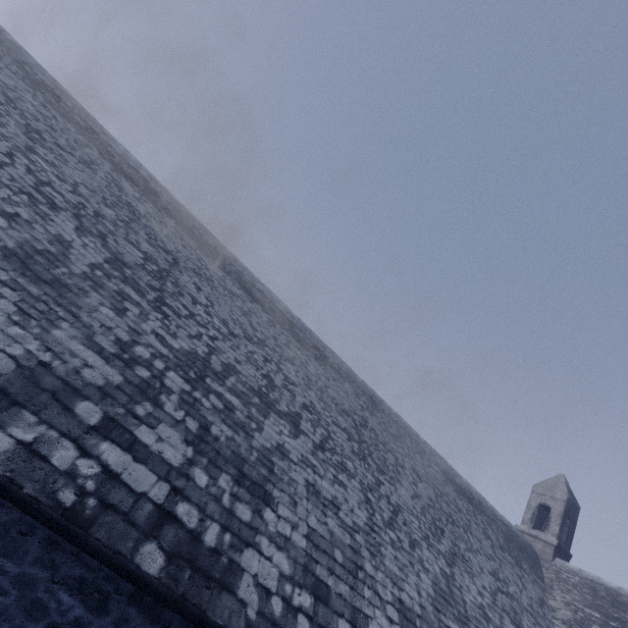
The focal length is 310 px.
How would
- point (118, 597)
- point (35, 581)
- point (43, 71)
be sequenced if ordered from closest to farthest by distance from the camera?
point (35, 581) → point (118, 597) → point (43, 71)

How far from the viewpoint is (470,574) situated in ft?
28.8

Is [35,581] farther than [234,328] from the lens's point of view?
No

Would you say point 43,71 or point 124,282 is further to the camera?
point 43,71

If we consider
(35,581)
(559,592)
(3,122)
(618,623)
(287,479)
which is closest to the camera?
(35,581)

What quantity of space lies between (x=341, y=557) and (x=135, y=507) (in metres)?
3.90

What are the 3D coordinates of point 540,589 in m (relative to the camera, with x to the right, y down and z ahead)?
(8.57, 10.43, 11.90)

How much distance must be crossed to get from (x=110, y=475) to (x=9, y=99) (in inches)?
381

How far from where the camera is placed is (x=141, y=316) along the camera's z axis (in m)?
6.15

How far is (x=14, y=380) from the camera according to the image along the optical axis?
12.4 ft

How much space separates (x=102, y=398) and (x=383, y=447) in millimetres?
8410

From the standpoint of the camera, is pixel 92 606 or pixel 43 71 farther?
pixel 43 71

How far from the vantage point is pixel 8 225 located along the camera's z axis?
525cm

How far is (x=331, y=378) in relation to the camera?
11039 millimetres

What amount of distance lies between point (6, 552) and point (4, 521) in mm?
304

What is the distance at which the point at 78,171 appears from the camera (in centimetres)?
797

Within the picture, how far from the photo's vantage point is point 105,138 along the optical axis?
10.2 meters

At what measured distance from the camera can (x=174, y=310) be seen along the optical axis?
7055 mm

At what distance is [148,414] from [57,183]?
594 cm

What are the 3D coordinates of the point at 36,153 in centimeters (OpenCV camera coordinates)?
(-632, -366, 716)

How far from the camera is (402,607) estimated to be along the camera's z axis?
19.8ft

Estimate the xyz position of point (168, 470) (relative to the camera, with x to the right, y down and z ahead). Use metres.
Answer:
(-2.06, 2.21, 4.44)

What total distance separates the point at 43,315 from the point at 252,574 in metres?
4.78
